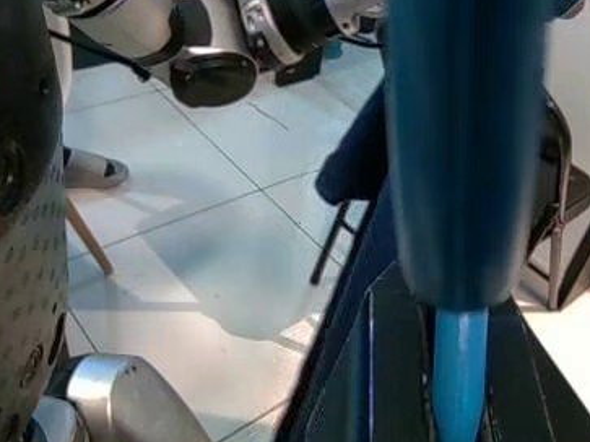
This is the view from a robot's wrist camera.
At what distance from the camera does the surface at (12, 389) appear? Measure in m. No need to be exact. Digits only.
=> 0.33
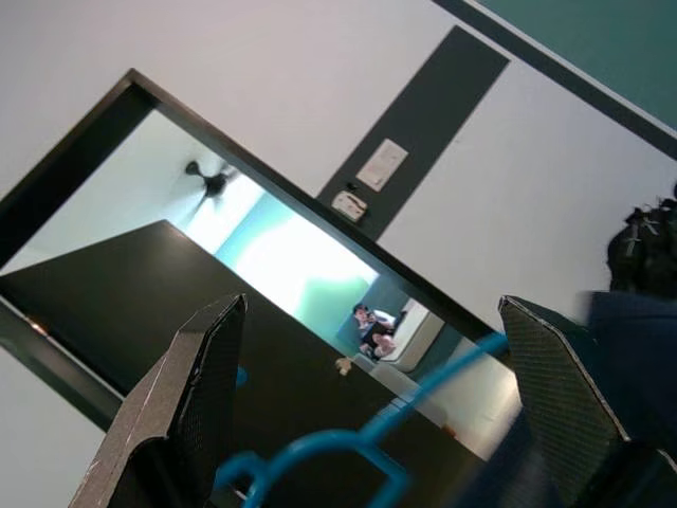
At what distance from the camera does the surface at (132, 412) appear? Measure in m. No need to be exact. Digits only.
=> 0.07
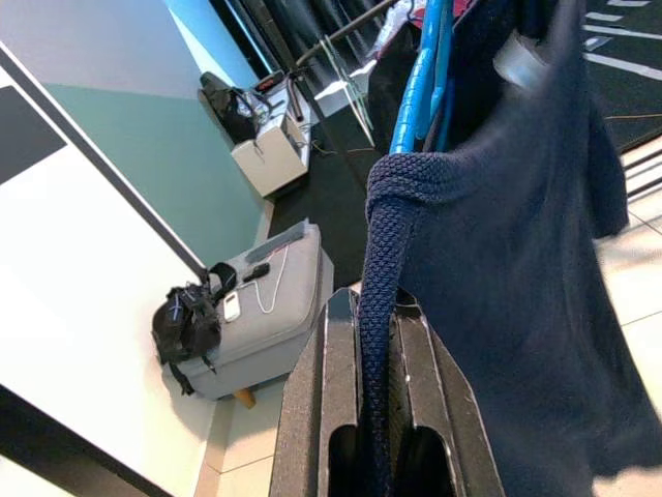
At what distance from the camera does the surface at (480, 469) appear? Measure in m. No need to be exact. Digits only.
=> 0.06
